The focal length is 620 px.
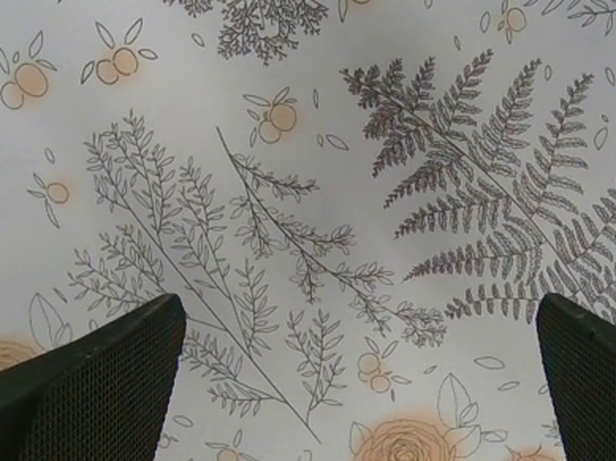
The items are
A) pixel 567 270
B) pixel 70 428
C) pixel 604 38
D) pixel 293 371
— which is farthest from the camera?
pixel 293 371

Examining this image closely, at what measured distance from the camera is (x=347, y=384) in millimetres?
259

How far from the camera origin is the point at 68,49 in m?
0.235

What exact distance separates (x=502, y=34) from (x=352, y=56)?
5.4 cm

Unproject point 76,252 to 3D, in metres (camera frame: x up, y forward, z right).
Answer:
(-0.009, 0.256, -0.091)

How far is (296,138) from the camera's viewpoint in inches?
9.21

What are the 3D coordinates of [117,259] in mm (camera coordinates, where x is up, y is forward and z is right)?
(-11, 255, -75)

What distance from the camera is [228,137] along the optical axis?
0.237 metres

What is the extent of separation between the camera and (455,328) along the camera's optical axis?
0.248m

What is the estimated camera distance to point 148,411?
5.04 inches

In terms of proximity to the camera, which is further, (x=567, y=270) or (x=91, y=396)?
(x=567, y=270)

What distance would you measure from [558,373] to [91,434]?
0.093 m

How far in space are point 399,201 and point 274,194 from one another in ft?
0.157

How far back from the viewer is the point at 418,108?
226mm

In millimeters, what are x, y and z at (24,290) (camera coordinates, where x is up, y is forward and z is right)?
(-24, 263, -115)

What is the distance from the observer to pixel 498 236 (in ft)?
0.773

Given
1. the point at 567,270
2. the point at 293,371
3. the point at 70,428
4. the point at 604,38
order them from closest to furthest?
the point at 70,428 → the point at 604,38 → the point at 567,270 → the point at 293,371

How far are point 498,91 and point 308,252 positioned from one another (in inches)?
3.71

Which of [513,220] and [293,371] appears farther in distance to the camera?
[293,371]

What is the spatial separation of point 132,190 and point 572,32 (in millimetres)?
174

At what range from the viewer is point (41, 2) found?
0.758 feet

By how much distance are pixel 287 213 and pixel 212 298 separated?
0.047m

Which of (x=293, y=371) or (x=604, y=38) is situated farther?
(x=293, y=371)
